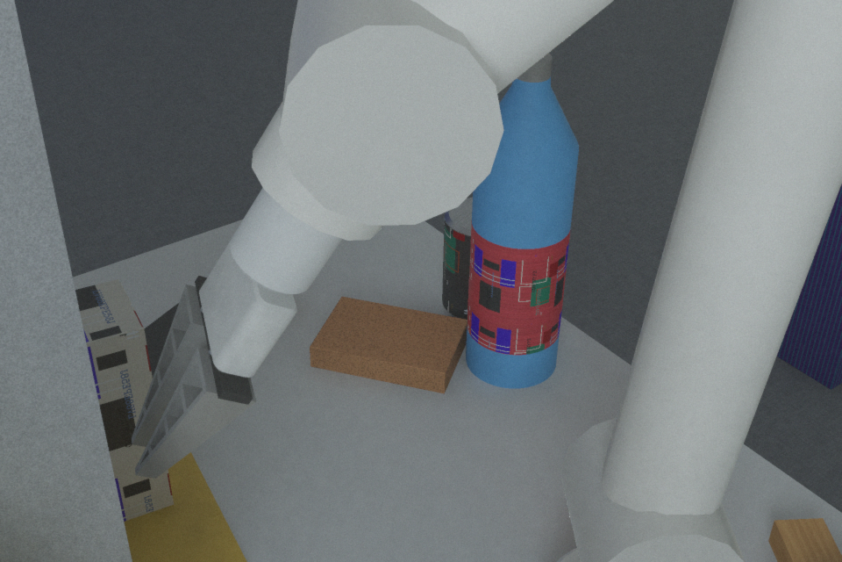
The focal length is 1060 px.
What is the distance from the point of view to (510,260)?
3.001ft

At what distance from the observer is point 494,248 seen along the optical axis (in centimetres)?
91.6

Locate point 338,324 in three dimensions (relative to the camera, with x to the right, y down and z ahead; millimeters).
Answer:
(-80, 42, 1032)

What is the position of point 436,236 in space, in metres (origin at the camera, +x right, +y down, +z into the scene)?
(0.018, -0.051, 1.215)

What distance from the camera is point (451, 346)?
1005mm

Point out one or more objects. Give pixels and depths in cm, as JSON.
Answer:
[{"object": "bottle", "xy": [522, 238], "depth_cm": 90.0}]

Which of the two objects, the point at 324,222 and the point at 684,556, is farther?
the point at 684,556

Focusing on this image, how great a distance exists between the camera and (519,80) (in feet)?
2.806

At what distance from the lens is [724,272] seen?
548 millimetres

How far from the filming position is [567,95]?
3.458 m

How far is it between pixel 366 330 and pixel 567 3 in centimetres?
60.0

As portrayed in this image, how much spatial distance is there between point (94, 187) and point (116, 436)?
225.5 centimetres

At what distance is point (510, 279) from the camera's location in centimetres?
92.6

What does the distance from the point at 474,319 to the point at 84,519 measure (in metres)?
0.521

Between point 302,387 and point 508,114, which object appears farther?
point 302,387

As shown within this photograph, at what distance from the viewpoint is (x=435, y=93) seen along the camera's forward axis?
1.508ft

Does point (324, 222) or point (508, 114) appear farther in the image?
point (508, 114)

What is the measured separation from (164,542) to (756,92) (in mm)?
571
